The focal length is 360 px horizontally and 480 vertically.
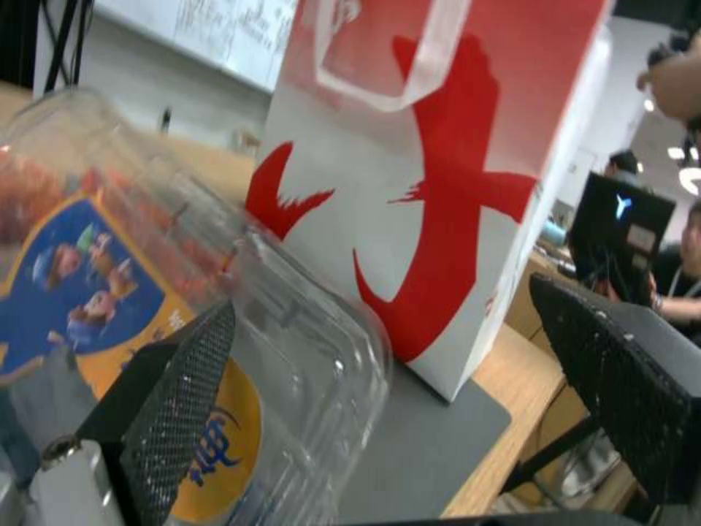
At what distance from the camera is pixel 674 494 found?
6.7cm

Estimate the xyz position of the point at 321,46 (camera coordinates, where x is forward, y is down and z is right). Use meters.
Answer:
(0.294, -0.138, -0.024)

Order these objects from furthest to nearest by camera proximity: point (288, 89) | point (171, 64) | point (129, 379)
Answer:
point (171, 64)
point (288, 89)
point (129, 379)

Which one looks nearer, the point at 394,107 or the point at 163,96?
the point at 394,107

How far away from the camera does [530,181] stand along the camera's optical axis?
0.885 ft

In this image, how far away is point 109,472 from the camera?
6.6 centimetres

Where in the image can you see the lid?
(146,307)

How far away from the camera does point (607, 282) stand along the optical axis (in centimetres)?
141.9

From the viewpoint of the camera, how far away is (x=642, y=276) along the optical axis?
1.346 metres

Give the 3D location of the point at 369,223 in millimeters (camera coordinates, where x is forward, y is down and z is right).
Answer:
(329, -30, 18)

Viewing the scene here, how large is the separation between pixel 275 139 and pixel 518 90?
245mm

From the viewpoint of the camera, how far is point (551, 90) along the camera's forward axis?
25.8cm

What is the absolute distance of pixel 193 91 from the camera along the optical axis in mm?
2596

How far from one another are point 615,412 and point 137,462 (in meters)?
0.104

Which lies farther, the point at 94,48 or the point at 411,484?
the point at 94,48

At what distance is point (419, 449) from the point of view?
0.824ft

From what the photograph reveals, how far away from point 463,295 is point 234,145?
9.842 feet

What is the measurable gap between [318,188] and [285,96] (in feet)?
0.303
